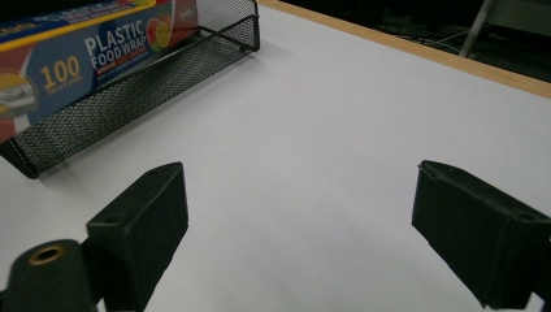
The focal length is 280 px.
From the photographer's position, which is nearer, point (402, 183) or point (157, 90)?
point (402, 183)

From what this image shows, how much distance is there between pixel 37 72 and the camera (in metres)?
0.236

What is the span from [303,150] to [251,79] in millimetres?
139

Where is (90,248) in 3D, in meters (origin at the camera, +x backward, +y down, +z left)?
(-0.064, 0.021, 0.042)

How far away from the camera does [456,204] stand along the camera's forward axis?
0.079 m

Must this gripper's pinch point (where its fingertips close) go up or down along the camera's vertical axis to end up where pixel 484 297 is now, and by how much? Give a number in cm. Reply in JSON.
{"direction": "down", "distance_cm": 2.9}

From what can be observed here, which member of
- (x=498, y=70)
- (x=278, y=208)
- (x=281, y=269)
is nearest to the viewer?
(x=281, y=269)

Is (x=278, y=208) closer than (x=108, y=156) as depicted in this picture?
Yes

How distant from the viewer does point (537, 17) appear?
4.022ft

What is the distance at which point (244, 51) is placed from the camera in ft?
1.297

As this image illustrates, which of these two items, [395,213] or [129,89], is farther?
[129,89]

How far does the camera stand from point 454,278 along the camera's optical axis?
0.649 feet

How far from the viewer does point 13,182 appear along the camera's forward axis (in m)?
0.265

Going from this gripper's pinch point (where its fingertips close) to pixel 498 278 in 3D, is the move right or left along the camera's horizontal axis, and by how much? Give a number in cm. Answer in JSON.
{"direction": "right", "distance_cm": 4.5}

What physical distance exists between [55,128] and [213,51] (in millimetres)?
187

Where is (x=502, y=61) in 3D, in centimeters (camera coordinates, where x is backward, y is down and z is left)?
(-152.7, -51.2, -123.8)

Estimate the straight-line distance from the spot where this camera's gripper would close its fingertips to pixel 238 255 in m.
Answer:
0.127

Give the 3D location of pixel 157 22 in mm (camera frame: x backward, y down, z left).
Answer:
(-347, -164, 145)

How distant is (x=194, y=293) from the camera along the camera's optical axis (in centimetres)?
19.7

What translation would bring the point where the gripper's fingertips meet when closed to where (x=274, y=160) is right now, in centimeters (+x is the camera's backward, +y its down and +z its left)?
(-16.2, -0.2, 0.9)

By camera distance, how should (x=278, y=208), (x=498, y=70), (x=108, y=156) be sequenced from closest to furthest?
(x=278, y=208) → (x=108, y=156) → (x=498, y=70)

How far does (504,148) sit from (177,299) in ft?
1.056

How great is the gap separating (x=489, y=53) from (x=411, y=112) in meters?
1.732

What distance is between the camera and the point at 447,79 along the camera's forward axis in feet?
1.166

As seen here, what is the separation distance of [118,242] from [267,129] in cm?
24.8

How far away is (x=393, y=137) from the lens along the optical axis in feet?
0.954

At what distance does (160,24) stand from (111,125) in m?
0.147
